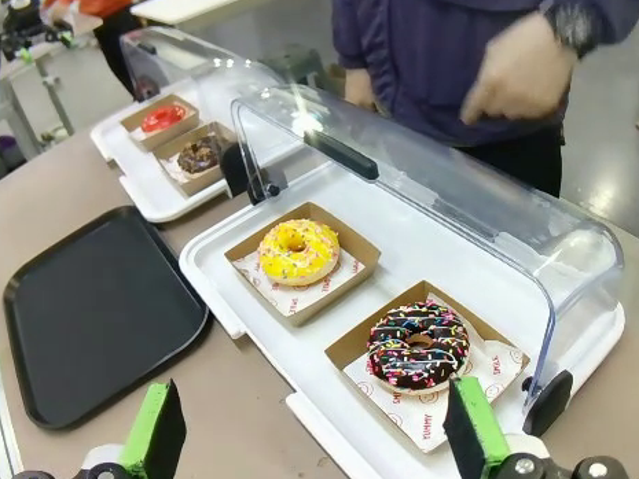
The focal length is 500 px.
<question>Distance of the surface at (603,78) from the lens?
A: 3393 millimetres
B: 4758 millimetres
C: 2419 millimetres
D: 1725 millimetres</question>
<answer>C</answer>
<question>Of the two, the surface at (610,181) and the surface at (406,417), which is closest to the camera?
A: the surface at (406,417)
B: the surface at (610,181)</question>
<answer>A</answer>
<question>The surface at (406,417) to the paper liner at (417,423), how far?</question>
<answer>12 millimetres.</answer>
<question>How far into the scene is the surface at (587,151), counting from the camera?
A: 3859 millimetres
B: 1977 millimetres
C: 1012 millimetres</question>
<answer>B</answer>
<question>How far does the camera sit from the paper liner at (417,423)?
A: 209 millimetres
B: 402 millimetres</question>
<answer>B</answer>
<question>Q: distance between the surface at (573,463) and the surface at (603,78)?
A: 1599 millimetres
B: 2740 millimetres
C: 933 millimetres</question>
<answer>B</answer>
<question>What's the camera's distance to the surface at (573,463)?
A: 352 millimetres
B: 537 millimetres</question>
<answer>A</answer>
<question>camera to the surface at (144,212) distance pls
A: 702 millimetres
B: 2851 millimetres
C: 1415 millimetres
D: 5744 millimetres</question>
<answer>A</answer>
